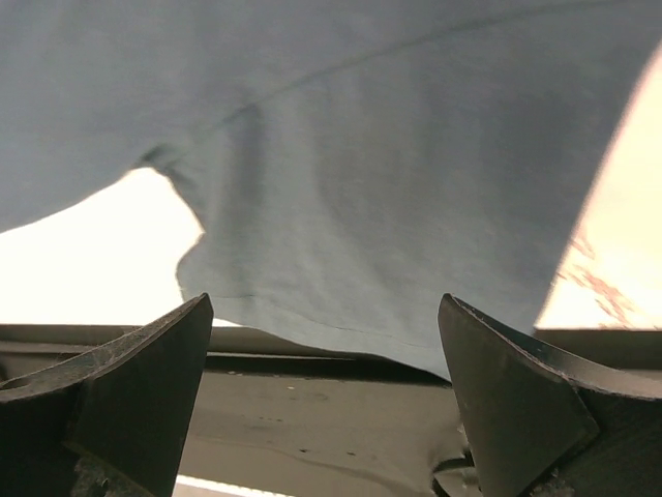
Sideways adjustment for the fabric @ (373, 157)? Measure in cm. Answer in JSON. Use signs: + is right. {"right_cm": 2.3}
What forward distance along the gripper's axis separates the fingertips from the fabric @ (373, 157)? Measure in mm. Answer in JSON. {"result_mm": 72}
